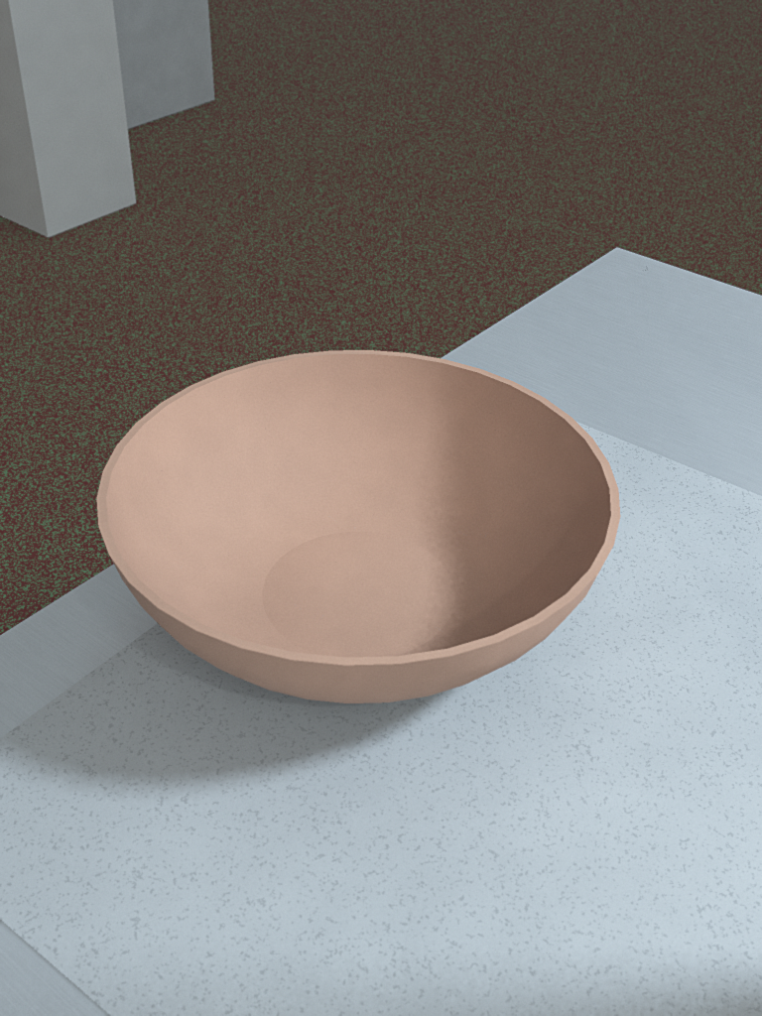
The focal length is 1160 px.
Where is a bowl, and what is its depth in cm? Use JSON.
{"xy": [358, 522], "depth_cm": 45.1}
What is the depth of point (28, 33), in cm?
190.0
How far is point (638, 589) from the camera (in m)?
0.430
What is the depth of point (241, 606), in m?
0.411
